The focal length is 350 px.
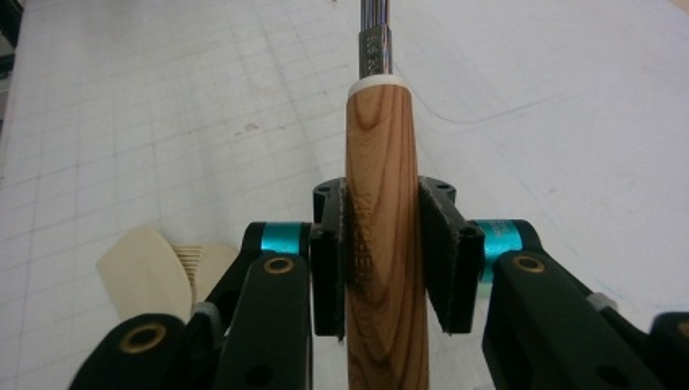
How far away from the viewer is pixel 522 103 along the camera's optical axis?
0.231 meters

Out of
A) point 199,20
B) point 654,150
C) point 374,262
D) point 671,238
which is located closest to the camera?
point 374,262

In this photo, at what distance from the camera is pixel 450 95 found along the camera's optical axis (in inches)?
9.35

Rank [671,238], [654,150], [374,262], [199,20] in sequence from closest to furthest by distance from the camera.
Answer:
1. [374,262]
2. [671,238]
3. [654,150]
4. [199,20]

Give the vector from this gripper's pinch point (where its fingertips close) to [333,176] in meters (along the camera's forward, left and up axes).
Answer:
(0.097, 0.015, 0.017)

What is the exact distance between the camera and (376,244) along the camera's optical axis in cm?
7.9

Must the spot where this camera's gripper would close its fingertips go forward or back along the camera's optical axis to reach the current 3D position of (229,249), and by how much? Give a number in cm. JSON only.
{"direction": "forward", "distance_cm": 7.1}

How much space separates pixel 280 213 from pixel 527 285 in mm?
154

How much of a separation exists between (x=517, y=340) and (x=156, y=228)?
0.193 metres

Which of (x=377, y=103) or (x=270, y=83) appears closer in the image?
(x=377, y=103)

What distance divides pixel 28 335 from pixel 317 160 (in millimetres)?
170

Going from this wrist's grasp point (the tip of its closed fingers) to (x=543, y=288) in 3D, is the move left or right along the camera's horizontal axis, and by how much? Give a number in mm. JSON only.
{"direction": "right", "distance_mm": 25}

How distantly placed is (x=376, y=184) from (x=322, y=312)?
1.21 inches

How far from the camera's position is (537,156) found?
210 millimetres

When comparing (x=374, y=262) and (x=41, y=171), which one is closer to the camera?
(x=374, y=262)

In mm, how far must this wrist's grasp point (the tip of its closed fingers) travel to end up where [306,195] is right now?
96

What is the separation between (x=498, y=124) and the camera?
22.3 cm

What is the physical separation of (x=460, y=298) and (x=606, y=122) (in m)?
0.215

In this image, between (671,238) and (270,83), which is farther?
(270,83)

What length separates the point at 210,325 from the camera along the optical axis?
0.062 m

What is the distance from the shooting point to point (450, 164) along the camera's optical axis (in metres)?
0.209

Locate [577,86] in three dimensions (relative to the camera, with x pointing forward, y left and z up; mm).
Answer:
(236, -157, 72)

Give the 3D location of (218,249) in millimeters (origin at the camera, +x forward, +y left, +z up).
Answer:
(183, 65, -29)

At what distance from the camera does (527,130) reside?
0.721 feet

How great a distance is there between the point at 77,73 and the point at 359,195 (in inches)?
11.51

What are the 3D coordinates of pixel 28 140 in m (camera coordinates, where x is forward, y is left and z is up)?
(0.235, 0.212, 0.036)

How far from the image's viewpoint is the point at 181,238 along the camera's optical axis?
19.4 cm
